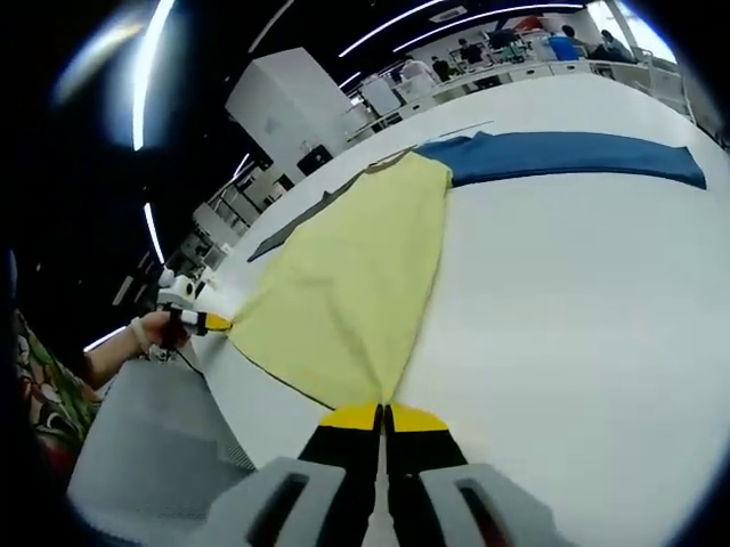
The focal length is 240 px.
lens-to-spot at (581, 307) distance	9 cm
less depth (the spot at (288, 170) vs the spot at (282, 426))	The spot at (282, 426)
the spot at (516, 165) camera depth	19 cm
